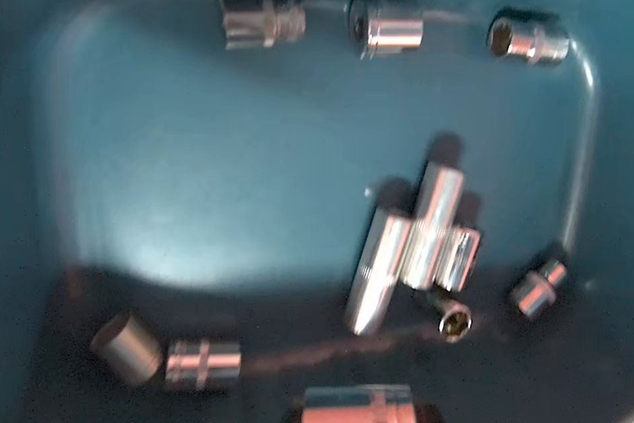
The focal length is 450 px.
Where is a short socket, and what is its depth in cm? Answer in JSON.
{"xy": [532, 296], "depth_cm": 21.5}
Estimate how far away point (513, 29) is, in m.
0.176
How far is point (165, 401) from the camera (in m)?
0.161
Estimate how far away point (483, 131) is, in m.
0.197
